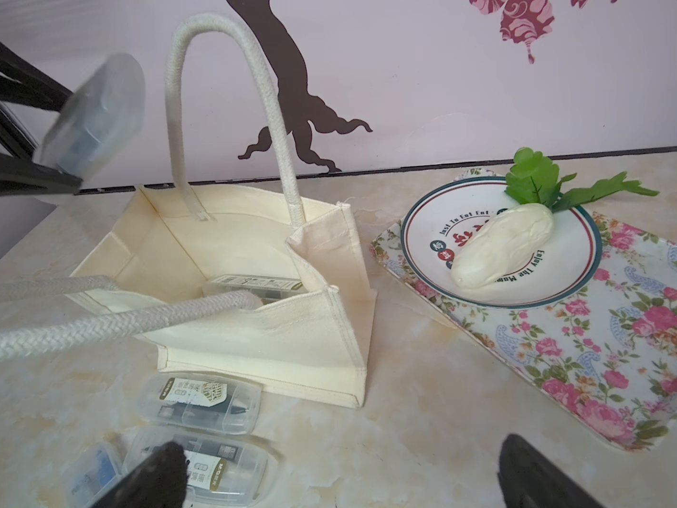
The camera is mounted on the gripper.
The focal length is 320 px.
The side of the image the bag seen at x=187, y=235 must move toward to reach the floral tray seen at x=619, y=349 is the right.
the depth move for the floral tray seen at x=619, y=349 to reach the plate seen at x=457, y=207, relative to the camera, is farther
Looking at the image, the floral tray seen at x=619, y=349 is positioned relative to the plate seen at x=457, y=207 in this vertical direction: down.
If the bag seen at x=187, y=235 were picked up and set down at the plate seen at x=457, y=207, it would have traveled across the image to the right.
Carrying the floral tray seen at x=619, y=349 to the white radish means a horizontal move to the left in the frame.
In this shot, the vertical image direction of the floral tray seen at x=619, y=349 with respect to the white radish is down.
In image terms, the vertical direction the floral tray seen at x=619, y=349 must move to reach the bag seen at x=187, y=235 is up.
